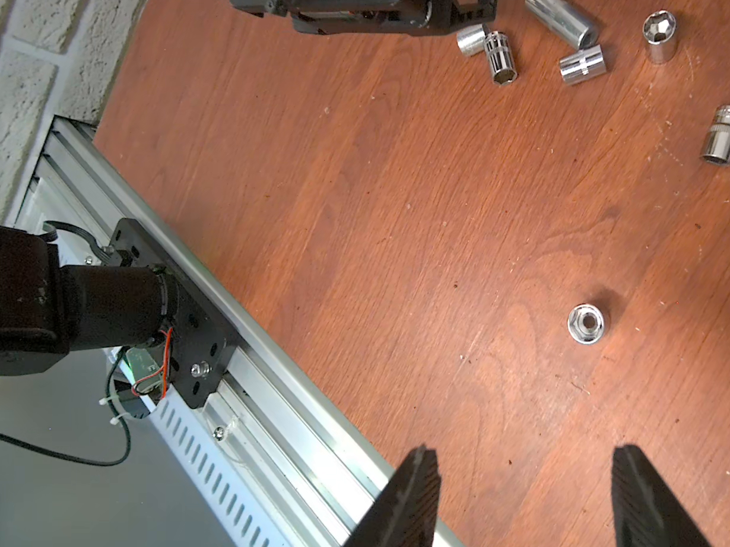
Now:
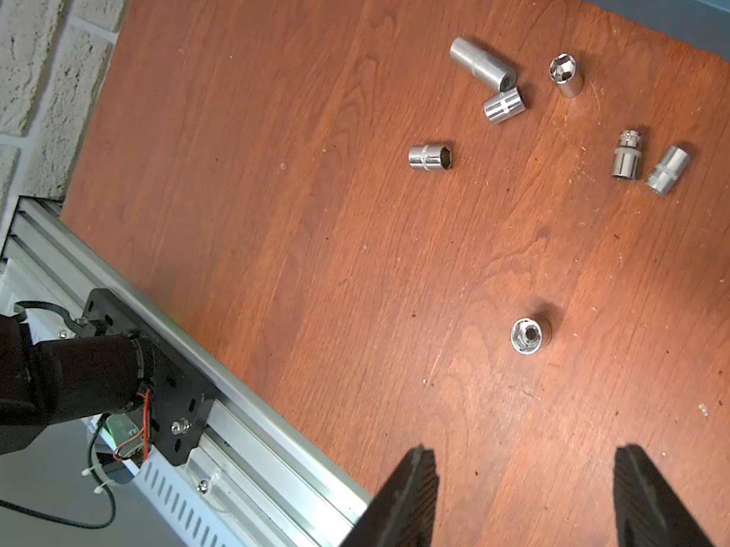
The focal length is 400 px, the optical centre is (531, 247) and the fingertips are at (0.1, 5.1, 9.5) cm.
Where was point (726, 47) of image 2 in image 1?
out of view
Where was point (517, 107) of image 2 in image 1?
[597, 68]
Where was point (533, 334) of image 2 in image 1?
[591, 322]
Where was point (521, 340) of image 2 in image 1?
[578, 327]
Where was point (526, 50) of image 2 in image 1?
[611, 5]
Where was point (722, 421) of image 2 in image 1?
out of view
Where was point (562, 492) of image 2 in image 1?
[605, 497]
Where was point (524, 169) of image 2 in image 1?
[596, 139]
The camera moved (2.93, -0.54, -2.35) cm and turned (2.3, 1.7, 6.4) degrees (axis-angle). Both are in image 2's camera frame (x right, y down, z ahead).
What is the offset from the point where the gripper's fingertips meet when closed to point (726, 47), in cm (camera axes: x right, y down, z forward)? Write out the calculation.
In image 1: out of view, so can't triangulate
Depth ≈ 19.7 cm
Right of the camera ≈ 9.6 cm
Down from the camera ≈ -9.2 cm
From the fingertips = (right, down, depth) − fingertips = (9.6, -9.2, 19.7) − (0.1, 5.1, 9.5) = (9.5, -14.3, 10.2) cm
Between the fingers? no
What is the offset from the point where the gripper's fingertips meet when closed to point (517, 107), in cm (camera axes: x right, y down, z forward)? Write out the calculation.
In image 1: (597, 68)
Lens distortion: small
Without the rotation = (597, 68) rotated by (-2.3, -1.7, -6.4) degrees = (565, 82)
Shift in x = 565 − 517 = 48 px
Pixels from centre = 565 − 531 = 34 px
Depth = (focal length × move right − pixels from centre × move ahead) / shift = (400 × 2.93 − 34 × (-2.35)) / 48 = (1172 − (-79.9)) / 48 = 1251.9 / 48 = 26.1 cm
Right of the camera ≈ -0.9 cm
Down from the camera ≈ -8.5 cm
From the fingertips = (right, down, depth) − fingertips = (-0.9, -8.5, 26.1) − (0.1, 5.1, 9.5) = (-1.0, -13.6, 16.6) cm
Between the fingers? no
